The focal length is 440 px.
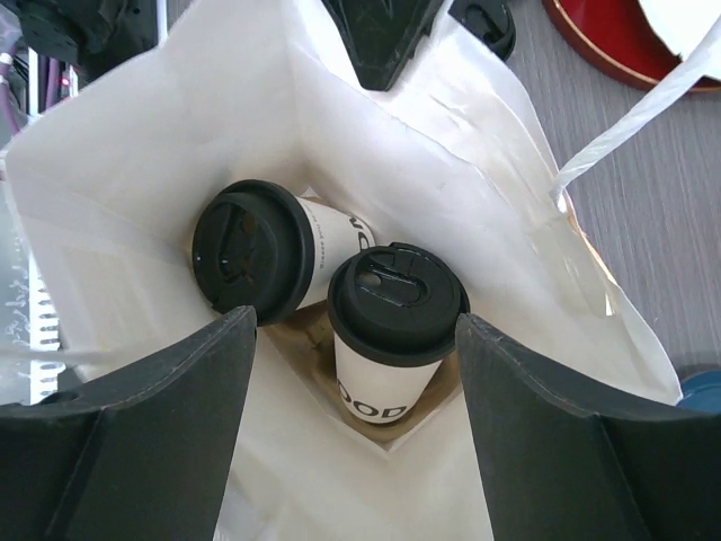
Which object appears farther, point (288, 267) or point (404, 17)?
point (288, 267)

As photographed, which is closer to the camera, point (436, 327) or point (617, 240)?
point (436, 327)

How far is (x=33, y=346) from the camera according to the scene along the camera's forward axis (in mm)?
376

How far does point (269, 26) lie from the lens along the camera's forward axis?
184 mm

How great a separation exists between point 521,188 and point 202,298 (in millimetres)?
190

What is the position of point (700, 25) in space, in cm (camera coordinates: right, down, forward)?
(32.6, -23.6, 42.3)

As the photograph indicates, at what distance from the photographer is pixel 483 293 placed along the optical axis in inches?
10.28

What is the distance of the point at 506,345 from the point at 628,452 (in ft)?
0.18

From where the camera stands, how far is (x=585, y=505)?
6.8 cm

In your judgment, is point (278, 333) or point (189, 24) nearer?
point (189, 24)

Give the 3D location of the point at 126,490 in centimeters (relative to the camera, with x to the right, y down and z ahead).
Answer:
(-3.8, 3.5, 7.0)

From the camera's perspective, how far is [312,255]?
0.25 meters

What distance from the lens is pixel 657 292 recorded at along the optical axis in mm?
418

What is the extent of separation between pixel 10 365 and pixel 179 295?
0.26m

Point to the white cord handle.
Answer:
(631, 125)

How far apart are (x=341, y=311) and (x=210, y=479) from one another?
149 mm

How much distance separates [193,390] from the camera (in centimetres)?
9.6

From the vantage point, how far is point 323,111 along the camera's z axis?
0.23m
